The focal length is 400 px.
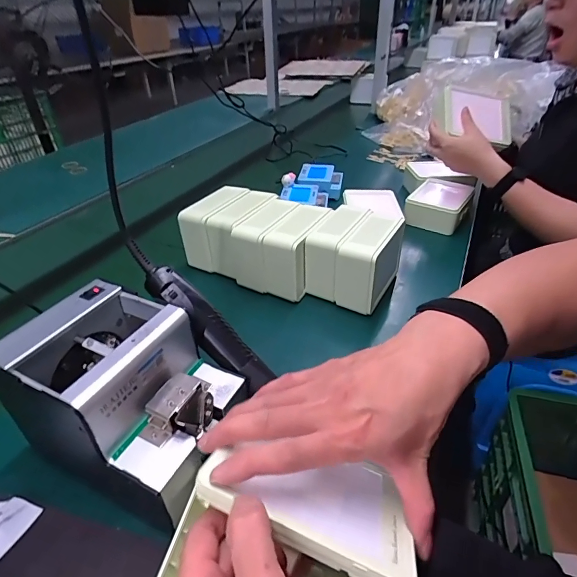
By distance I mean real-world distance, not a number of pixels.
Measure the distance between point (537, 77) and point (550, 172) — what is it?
806mm

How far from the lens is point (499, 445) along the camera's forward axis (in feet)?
2.97

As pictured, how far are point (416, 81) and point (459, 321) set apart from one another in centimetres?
121.2

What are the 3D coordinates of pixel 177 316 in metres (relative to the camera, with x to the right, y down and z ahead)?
(-0.102, 0.026, 0.363)

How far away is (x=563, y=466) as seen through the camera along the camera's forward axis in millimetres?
937

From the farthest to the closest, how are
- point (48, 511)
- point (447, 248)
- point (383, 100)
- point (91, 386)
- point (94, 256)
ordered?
point (383, 100), point (447, 248), point (94, 256), point (48, 511), point (91, 386)

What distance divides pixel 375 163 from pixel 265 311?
66.4cm

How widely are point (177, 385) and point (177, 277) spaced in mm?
120

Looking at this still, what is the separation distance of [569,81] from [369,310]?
0.58 m

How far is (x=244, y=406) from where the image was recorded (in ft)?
0.96

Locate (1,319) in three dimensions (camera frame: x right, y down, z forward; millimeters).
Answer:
(-428, 45, 591)

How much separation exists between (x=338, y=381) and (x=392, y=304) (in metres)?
0.35

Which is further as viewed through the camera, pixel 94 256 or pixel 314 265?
pixel 94 256

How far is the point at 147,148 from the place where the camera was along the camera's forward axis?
1.70 meters

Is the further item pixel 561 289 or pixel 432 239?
pixel 432 239

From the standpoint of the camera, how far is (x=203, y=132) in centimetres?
167.6

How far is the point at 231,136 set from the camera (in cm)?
129.7

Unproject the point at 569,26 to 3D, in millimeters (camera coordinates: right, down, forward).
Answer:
(432, -402, 610)

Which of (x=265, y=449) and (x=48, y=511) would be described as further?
(x=48, y=511)

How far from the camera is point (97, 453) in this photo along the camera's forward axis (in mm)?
307

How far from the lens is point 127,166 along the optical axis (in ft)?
5.60

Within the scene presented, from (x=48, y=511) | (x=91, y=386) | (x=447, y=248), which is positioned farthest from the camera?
(x=447, y=248)

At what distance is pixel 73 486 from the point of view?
37.6cm
